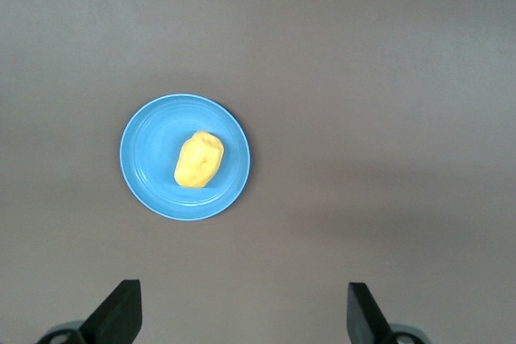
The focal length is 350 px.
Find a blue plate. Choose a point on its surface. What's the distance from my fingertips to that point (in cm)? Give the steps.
Where the fingertips would meet: pixel (247, 289), depth ~ 16.4 cm
Blue plate: pixel (156, 132), depth ~ 54.4 cm
Forward = object depth - fingertip depth = 54.4 - 16.4 = 38.0 cm
Right of the fingertips ~ -16.6 cm
Down from the fingertips ~ -10.3 cm
Total distance = sqrt(forward**2 + right**2 + down**2) = sqrt(38.0**2 + (-16.6)**2 + (-10.3)**2) = 42.7 cm
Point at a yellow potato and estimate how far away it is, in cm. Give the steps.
Pixel: (202, 151)
Opposite edges: (191, 187), (207, 133)
Size in the image = sqrt((207 - 191)**2 + (187 - 133)**2) = 56 px
Physical size ~ 8.3 cm
Depth = focal length * physical size / size in the image = 350 * 8.3 / 56 = 51.9 cm
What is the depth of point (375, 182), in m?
0.57
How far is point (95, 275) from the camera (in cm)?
60.0
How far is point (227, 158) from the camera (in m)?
0.55
